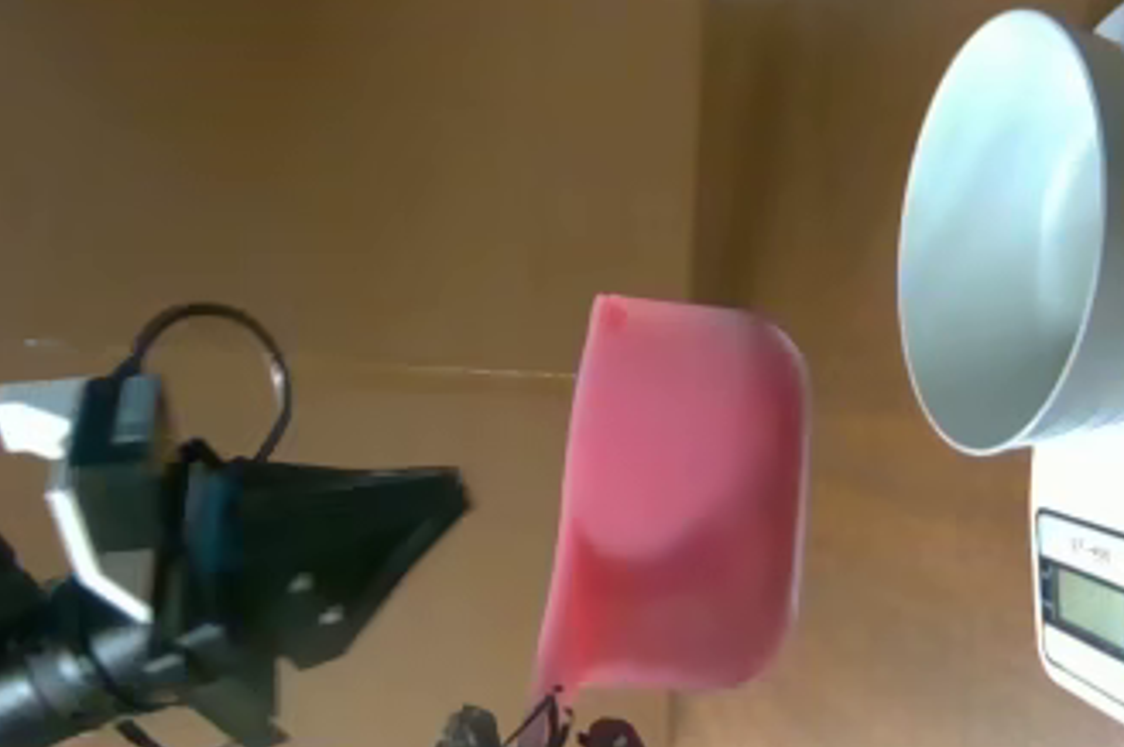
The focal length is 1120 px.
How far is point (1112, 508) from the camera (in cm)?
34.6
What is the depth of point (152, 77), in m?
1.111
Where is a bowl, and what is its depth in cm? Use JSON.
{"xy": [1057, 166], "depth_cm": 34.4}
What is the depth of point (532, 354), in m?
1.125
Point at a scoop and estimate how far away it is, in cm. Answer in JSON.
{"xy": [676, 584], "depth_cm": 10.7}
